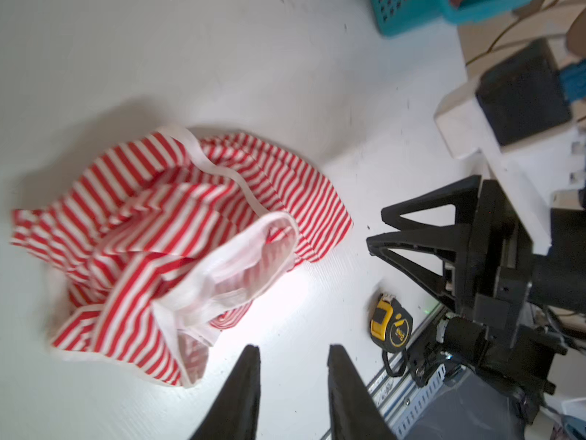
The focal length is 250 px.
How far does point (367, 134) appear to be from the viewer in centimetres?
34.3

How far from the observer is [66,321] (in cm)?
20.3

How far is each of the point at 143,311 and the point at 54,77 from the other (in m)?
0.190

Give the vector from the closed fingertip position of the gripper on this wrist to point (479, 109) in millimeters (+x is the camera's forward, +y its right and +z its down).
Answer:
(31, 97, -104)

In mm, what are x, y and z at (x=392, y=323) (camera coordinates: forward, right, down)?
(342, 140, 136)

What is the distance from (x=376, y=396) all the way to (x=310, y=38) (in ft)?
1.581

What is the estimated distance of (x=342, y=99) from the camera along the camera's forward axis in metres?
0.321

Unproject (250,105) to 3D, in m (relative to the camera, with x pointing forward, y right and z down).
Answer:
(0.269, -0.047, -0.117)

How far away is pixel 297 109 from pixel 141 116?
16.4cm

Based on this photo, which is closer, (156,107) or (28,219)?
(28,219)

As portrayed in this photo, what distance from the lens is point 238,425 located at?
61mm

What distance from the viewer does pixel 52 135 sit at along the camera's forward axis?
20.0 cm

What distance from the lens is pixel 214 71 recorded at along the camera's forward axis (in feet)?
0.822

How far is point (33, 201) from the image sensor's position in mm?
197

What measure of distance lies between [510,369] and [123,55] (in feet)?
1.790

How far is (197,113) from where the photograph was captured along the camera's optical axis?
246 millimetres

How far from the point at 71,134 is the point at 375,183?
34.1 centimetres

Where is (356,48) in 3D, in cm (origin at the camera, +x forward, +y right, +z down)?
(32.7, 8.6, -21.4)

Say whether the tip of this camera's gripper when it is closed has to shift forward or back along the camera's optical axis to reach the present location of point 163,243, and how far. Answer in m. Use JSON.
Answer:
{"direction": "forward", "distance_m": 0.066}

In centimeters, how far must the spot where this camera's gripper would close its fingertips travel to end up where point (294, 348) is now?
24.4

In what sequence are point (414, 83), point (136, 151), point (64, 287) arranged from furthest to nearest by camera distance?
point (414, 83)
point (64, 287)
point (136, 151)

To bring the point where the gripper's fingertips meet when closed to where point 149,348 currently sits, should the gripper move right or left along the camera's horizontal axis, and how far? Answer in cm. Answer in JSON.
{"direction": "left", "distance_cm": 11.2}

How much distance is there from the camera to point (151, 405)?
0.247 metres

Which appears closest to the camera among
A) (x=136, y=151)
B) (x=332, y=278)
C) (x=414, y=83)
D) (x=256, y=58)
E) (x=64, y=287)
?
(x=136, y=151)

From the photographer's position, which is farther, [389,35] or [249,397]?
[389,35]

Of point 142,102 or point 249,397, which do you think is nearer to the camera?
point 249,397

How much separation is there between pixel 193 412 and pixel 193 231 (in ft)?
0.703
